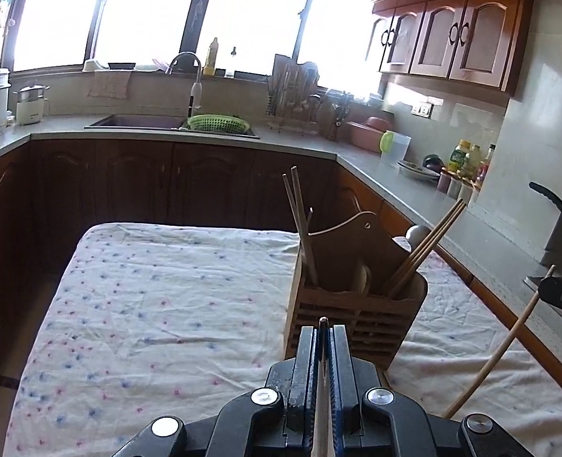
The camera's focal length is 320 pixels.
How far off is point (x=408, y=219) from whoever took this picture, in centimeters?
89.8 cm
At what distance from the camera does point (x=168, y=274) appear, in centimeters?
49.0 cm
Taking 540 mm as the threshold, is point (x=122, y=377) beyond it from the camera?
no
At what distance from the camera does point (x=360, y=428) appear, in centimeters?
6.7 cm
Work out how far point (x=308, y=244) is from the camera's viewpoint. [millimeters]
319 mm
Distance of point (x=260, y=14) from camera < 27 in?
no
